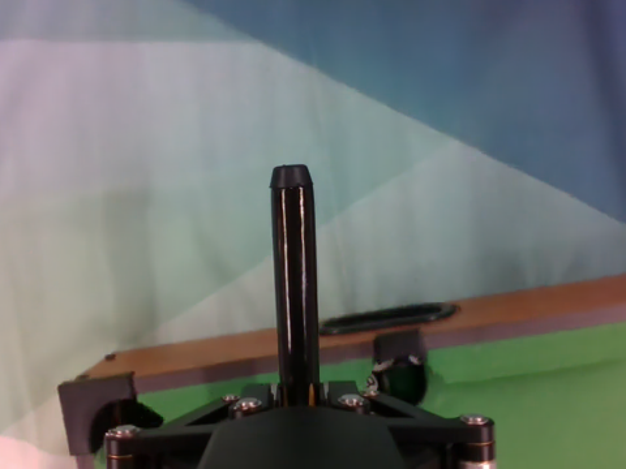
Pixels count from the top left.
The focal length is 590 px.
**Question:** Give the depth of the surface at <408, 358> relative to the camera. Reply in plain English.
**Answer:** Along the camera's viewing axis, the surface at <408, 358> is 33.4 cm out.

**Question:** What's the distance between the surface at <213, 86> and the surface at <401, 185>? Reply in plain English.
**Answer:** Going straight from the surface at <213, 86> to the surface at <401, 185> covers 13.1 cm.

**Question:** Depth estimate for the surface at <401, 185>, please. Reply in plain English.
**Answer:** In camera coordinates, the surface at <401, 185> has a depth of 36.5 cm.

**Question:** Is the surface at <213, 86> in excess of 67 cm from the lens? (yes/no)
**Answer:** No.

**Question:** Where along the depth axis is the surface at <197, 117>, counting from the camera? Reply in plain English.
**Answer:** By my estimate, the surface at <197, 117> is 36.6 cm from the camera.

